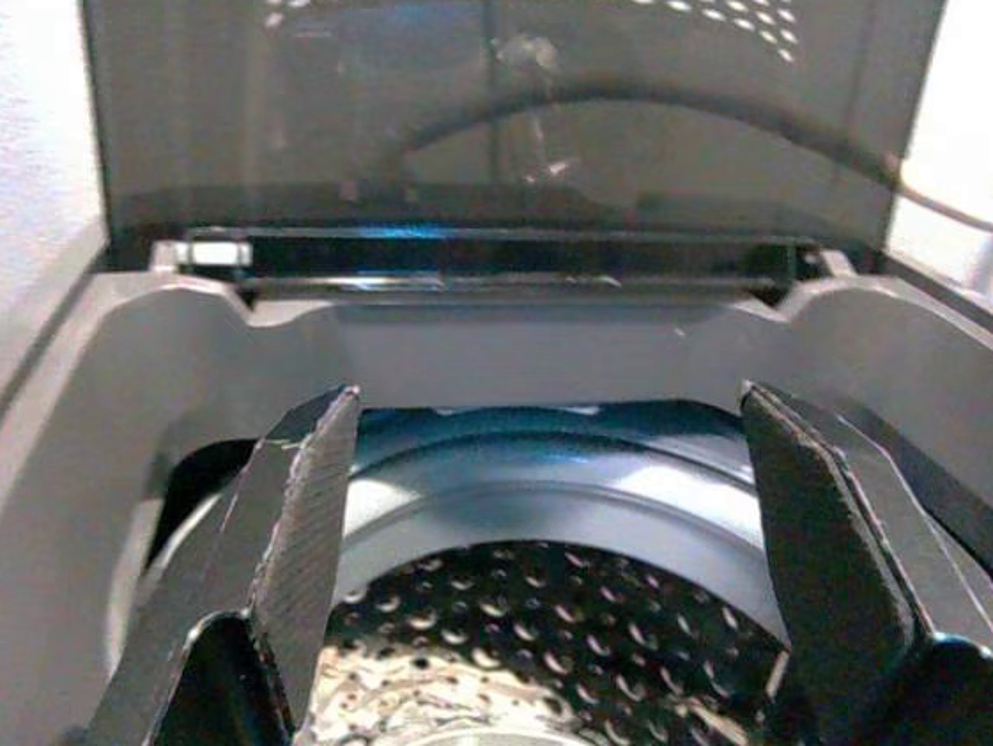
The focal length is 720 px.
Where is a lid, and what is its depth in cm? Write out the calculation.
Pixel: (638, 64)
Endpoints: (94, 71), (924, 71)
Size in pixels = 924 − 94 = 830 px
Real size ≈ 41.5 cm
Distance from the camera = focal length × real size ÷ size in pixels = 720 × 41.5 ÷ 830 = 36.0 cm
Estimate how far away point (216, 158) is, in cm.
34.3
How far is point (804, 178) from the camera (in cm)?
40.0
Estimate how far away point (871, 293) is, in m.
0.373
